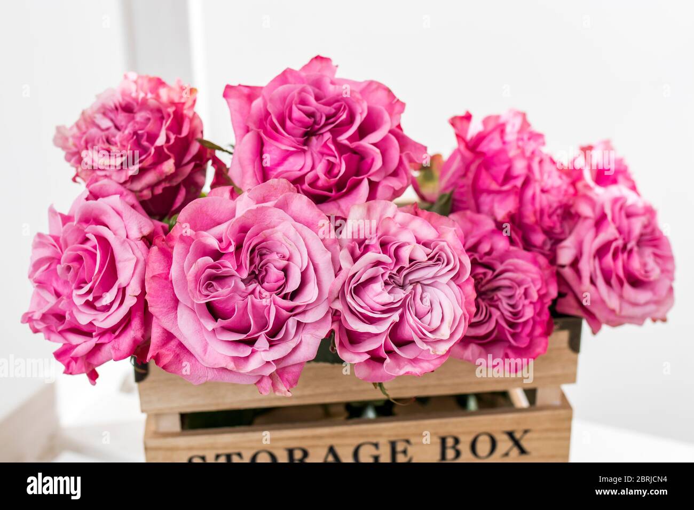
Question: How wide do my fingers need to spread to hold the pink rose bloom at (242, 287)?
Answer: Roughly 9.5 centimetres.

Question: what depth is the crate plank at (356, 389) at
Answer: Roughly 46.8 centimetres.

Question: Give me the depth of the pink rose bloom at (242, 287).
Answer: Roughly 36.6 centimetres.

